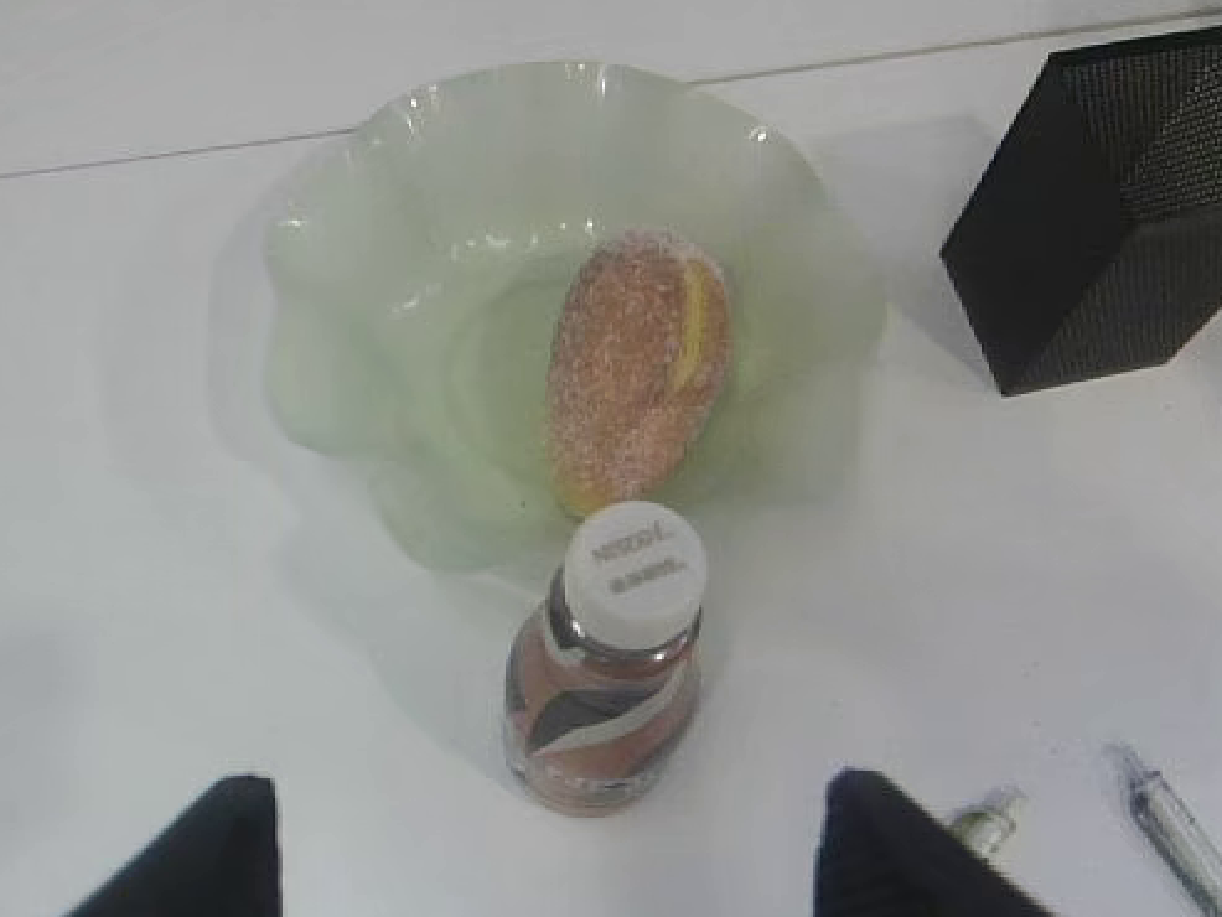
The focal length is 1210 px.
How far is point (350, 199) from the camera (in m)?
0.449
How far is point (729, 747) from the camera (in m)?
0.420
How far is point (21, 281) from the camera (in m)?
0.482
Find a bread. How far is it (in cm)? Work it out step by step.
Position in the image: (638, 368)
Edges: (549, 372), (725, 372)
Span in pixels = 725 - 549 = 176 px
Physical span ≈ 6.0 cm
Depth = focal length · physical span / span in pixels = 1210 · 6.0 / 176 = 41.2 cm
